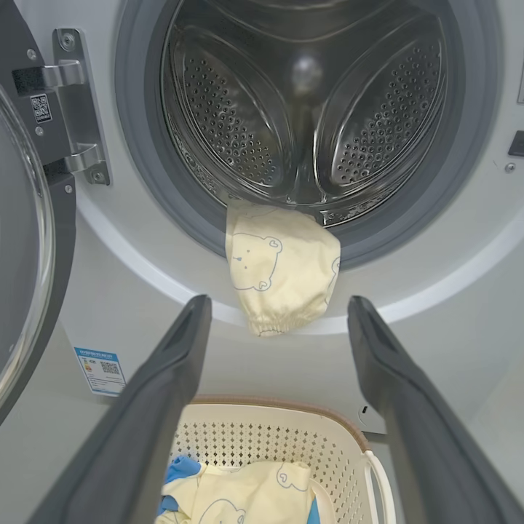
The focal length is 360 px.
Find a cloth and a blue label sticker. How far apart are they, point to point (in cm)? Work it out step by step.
Cloth: pixel (283, 249), depth ≈ 38.2 cm
Blue label sticker: pixel (99, 362), depth ≈ 51.1 cm
Offset across the image ≈ 30.8 cm
Depth offset = 51.1 − 38.2 = 12.9 cm
Total distance = √(offset across the image² + depth offset²) = √(30.8² + 12.9²) = 33.4 cm
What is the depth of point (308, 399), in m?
0.503
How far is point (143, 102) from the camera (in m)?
0.314
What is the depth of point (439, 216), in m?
0.348
